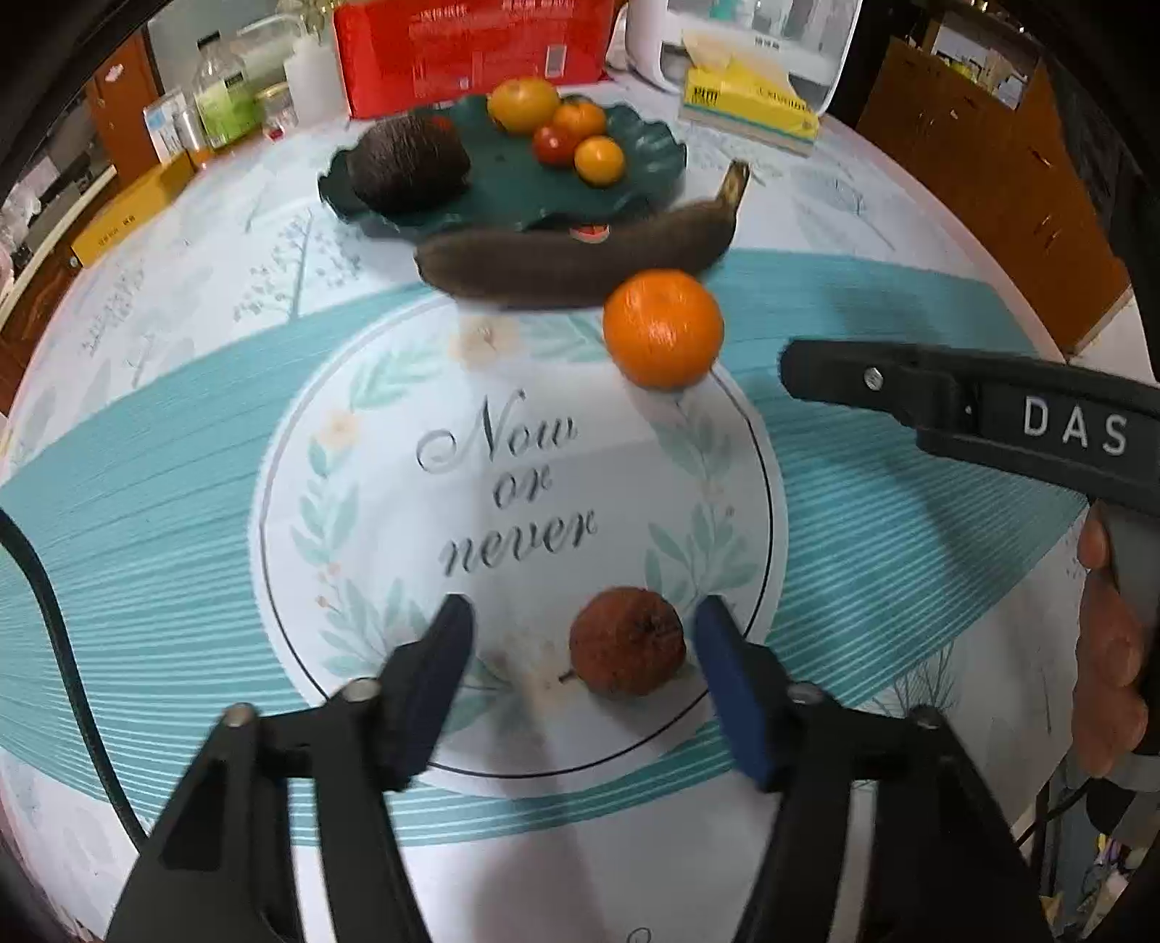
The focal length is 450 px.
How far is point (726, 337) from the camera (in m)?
0.184
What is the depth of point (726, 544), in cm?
14.6
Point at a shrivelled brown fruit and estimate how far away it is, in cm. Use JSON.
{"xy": [628, 643], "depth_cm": 10.7}
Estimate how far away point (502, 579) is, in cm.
13.7
